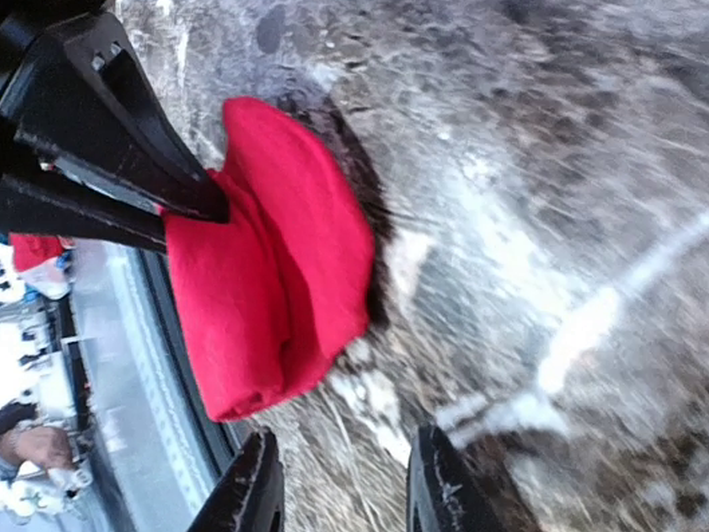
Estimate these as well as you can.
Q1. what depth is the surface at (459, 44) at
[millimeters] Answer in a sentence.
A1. The distance between the lens and the surface at (459, 44) is 79mm.

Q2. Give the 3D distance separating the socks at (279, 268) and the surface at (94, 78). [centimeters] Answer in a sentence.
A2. The 3D distance between the socks at (279, 268) and the surface at (94, 78) comes to 7.0cm.

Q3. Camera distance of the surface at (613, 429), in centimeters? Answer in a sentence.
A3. The camera sees the surface at (613, 429) at a depth of 6.4cm.

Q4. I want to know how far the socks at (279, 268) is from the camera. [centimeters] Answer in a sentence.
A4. Along the camera's viewing axis, the socks at (279, 268) is 12.5cm out.

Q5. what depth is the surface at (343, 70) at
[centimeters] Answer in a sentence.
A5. In this image, the depth of the surface at (343, 70) is roughly 10.4cm.

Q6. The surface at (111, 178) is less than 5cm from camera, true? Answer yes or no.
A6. No

